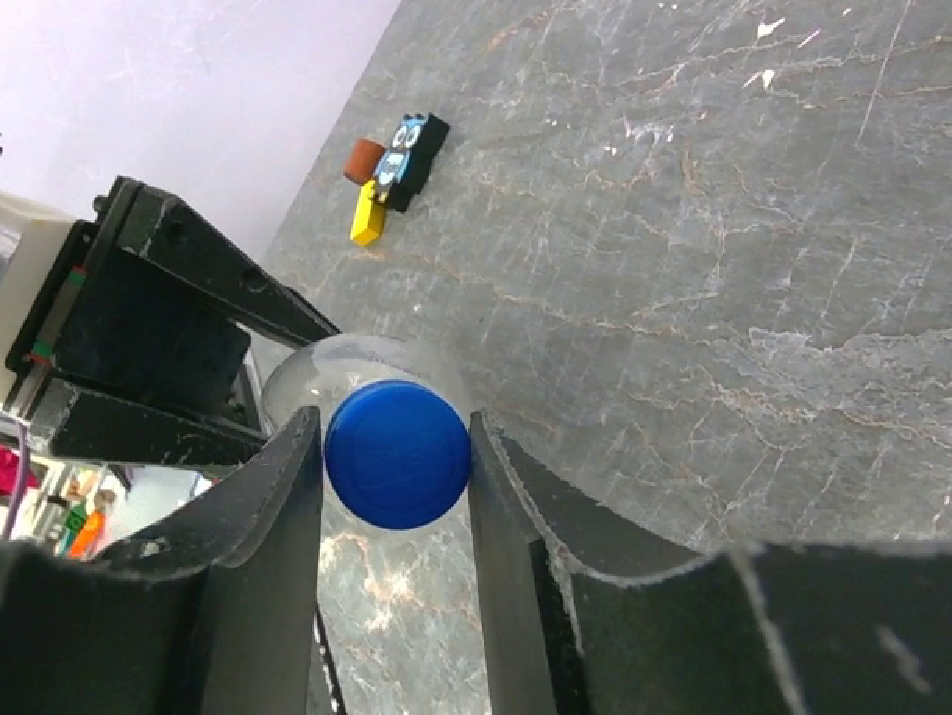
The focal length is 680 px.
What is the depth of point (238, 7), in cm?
70.0
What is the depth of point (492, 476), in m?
0.11
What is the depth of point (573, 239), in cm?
31.2
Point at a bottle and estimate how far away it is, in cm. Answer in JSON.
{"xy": [383, 386], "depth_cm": 13.6}
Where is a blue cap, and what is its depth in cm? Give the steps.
Pixel: (397, 434)
Edges: (397, 381), (397, 528)
Size in the image = 528 − 381 = 147 px
Actual size ≈ 2.9 cm
Depth = focal length × actual size ÷ size in the image = 680 × 2.9 ÷ 147 = 13.4 cm
